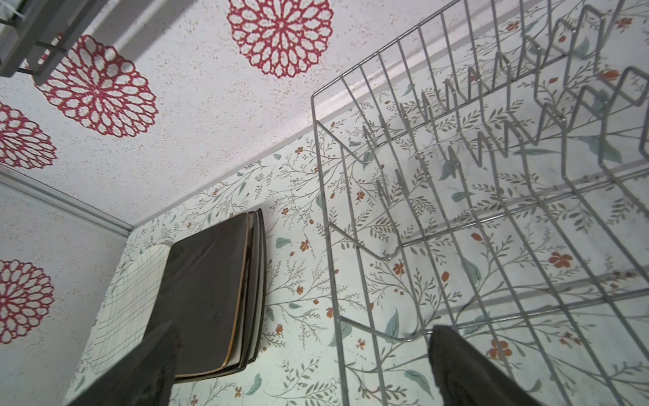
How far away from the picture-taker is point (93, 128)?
52.1 centimetres

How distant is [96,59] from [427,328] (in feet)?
2.04

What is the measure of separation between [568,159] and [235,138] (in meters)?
0.55

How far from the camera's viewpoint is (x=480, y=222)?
0.28 metres

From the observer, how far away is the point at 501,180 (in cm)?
29.8

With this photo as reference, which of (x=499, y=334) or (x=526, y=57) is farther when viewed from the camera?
(x=526, y=57)

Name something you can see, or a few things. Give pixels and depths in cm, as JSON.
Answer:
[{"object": "dish rack", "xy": [501, 215], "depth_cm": 26.9}]

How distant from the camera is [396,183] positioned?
36.2 centimetres

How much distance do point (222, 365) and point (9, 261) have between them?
66.6cm

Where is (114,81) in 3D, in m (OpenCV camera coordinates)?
(-0.394, -0.215, 0.453)

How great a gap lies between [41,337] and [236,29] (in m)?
0.78

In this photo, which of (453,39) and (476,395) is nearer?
(476,395)

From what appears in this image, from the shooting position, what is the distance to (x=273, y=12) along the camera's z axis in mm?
401

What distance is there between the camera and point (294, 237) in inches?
16.25

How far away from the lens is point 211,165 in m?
0.64

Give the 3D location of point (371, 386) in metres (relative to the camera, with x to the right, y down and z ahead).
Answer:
(0.046, 0.170, 0.270)

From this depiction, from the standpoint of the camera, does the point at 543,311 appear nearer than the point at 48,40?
Yes

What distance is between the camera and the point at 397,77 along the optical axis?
1.513 feet
